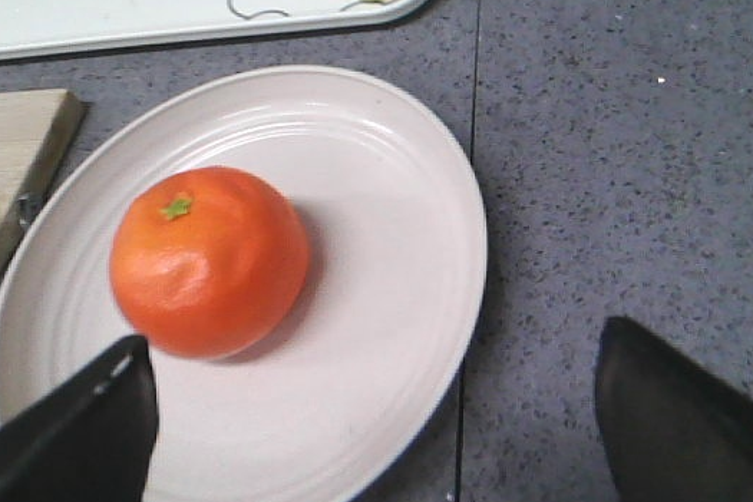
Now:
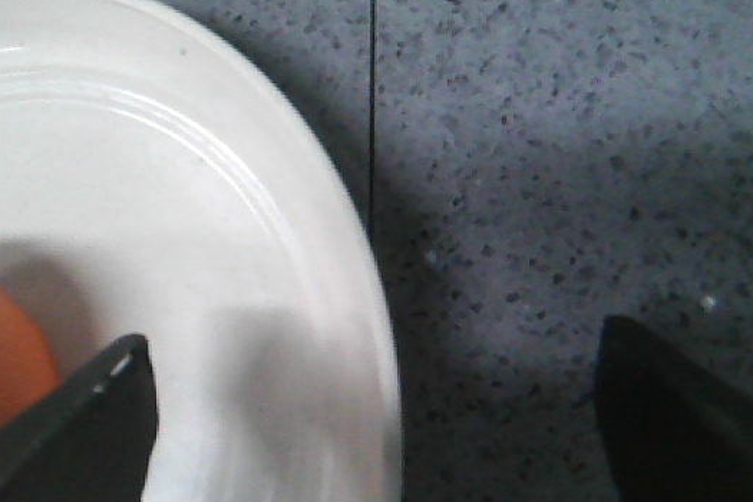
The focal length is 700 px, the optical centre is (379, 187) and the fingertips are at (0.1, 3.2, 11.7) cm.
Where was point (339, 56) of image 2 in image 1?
[455, 114]
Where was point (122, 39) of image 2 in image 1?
[344, 102]
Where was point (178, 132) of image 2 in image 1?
[369, 147]
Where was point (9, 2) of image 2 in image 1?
[282, 80]
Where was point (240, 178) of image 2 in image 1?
[403, 165]
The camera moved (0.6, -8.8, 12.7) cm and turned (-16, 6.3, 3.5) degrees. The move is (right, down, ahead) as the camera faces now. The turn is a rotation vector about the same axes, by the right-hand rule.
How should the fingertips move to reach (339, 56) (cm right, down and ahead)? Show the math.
Same point in image 1: (455, 114)
Lens distortion: small
Without the rotation = (455, 114) rotated by (16, -6.3, -3.5) degrees = (369, -97)
Disparity in y = -97 − 56 = -153 px
Pixels from centre = -97 − 187 = -284 px
Depth = (focal length × move down − pixels from centre × move ahead) / disparity = (700 × (-8.8) − (-284) × 12.7) / (-153) = (-6160 − (-3606.8)) / (-153) = -2553.2 / (-153) = 16.7 cm
Right of the camera = (x − centre x) × depth / focal length = (339 − 379) × 16.7 / 700 = -1.0 cm
Down from the camera = (y − centre y) × depth / focal length = (56 − 187) × 16.7 / 700 = -3.1 cm
From the fingertips = (right, down, depth) − fingertips = (-1.0, -3.1, 16.7) − (0.1, 3.2, 11.7) = (-1.1, -6.3, 5.0) cm
Between the fingers? no
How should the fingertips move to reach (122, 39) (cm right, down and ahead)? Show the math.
Same point in image 1: (344, 102)
Lens distortion: small
Without the rotation = (344, 102) rotated by (16, -6.3, -3.5) degrees = (248, -107)
Disparity in y = -107 − 39 = -146 px
Pixels from centre = -107 − 187 = -294 px
Depth = (focal length × move down − pixels from centre × move ahead) / disparity = (700 × (-8.8) − (-294) × 12.7) / (-146) = (-6160 − (-3733.8)) / (-146) = -2426.2 / (-146) = 16.6 cm
Right of the camera = (x − centre x) × depth / focal length = (122 − 379) × 16.6 / 700 = -6.1 cm
Down from the camera = (y − centre y) × depth / focal length = (39 − 187) × 16.6 / 700 = -3.5 cm
From the fingertips = (right, down, depth) − fingertips = (-6.1, -3.5, 16.6) − (0.1, 3.2, 11.7) = (-6.2, -6.7, 4.9) cm
Between the fingers? no
